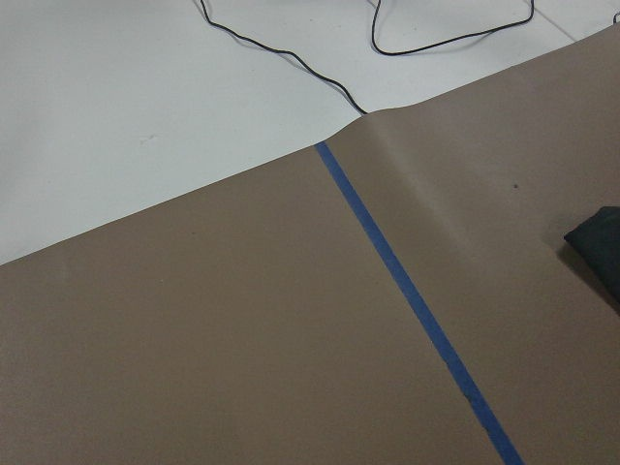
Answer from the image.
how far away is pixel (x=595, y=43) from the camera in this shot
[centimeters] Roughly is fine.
43 cm

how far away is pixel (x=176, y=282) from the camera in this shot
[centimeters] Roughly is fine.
34 cm

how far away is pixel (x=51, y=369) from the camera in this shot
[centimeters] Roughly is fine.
32 cm

